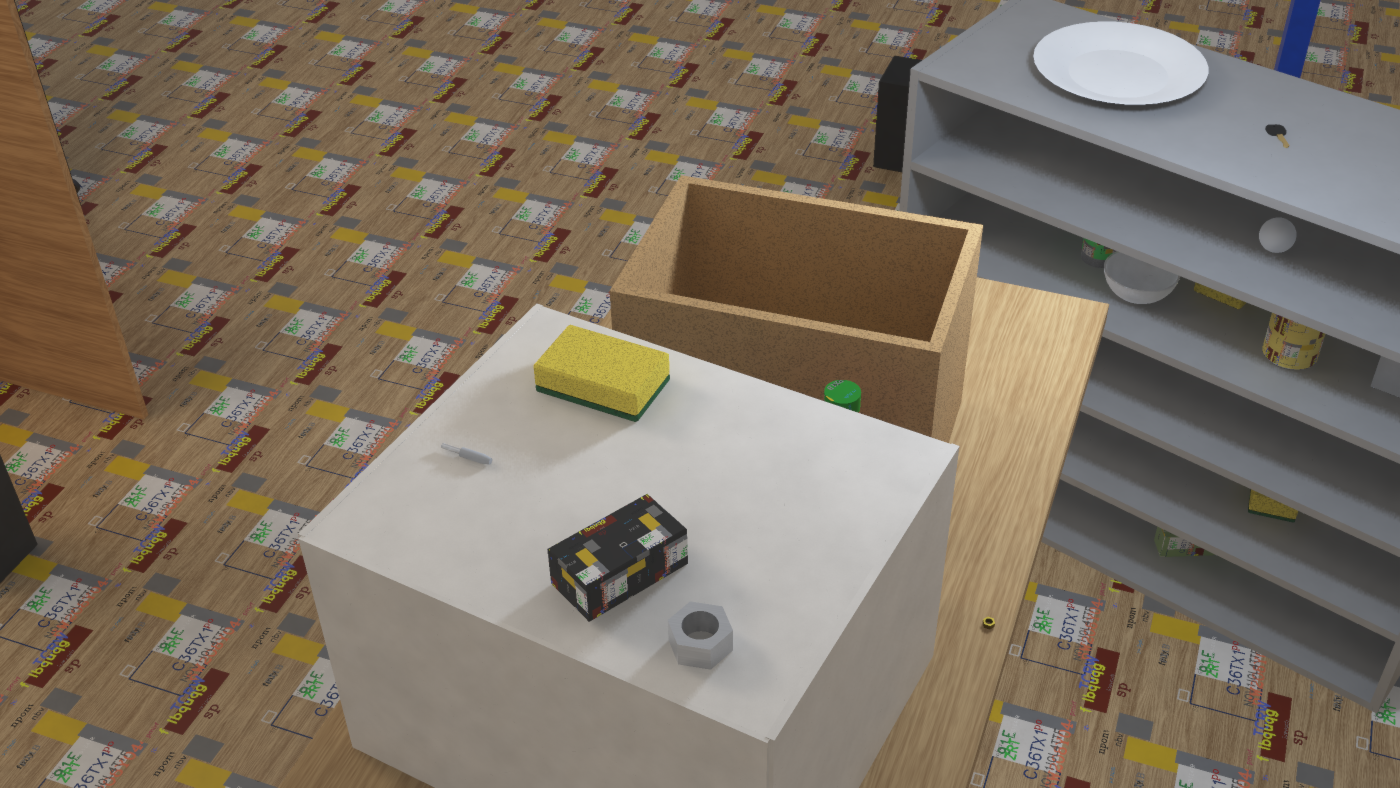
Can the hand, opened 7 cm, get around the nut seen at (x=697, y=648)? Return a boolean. true
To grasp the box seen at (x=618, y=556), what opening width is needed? ~5.6 cm
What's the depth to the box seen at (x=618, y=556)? ~105.9 cm
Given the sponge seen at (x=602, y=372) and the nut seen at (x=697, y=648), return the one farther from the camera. the sponge
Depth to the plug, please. ~118.3 cm
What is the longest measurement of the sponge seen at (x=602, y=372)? ~9.8 cm
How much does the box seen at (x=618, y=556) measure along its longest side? ~9.4 cm
